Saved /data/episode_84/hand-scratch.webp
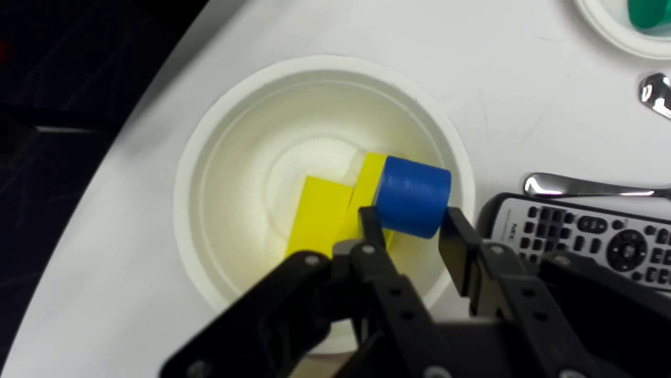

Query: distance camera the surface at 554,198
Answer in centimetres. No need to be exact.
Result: 27 cm.
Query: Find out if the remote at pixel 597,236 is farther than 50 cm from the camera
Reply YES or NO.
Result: NO.
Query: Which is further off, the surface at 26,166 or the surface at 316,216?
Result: The surface at 26,166.
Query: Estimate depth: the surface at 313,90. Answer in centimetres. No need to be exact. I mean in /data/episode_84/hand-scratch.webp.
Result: 21 cm.
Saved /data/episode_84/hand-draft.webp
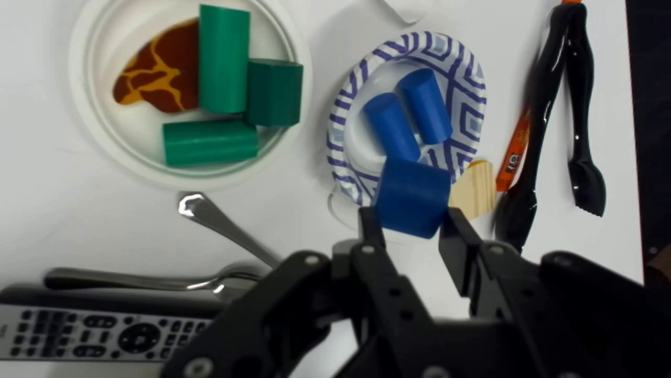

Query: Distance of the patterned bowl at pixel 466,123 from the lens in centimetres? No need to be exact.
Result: 33 cm.
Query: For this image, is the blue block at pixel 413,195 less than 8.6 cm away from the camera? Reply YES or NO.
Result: NO.
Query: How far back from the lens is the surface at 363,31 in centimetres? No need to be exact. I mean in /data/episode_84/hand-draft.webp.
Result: 29 cm.
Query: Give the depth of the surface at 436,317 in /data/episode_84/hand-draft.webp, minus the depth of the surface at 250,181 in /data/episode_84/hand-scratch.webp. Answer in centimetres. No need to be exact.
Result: 26 cm.
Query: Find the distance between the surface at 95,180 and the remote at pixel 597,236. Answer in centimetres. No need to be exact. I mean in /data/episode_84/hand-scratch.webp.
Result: 32 cm.
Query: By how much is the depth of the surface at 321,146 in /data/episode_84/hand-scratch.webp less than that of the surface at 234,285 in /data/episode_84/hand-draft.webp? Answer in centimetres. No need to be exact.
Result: 9 cm.
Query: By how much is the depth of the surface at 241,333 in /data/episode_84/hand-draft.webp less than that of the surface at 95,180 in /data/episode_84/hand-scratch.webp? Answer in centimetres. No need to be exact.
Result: 14 cm.
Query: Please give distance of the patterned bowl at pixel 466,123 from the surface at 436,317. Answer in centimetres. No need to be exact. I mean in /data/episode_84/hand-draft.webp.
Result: 27 cm.
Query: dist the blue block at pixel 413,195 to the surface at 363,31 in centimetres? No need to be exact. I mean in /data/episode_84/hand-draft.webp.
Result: 18 cm.
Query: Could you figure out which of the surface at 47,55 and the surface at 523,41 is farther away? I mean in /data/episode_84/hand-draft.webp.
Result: The surface at 523,41.
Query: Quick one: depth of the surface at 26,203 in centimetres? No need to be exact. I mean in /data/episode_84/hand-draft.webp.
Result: 25 cm.
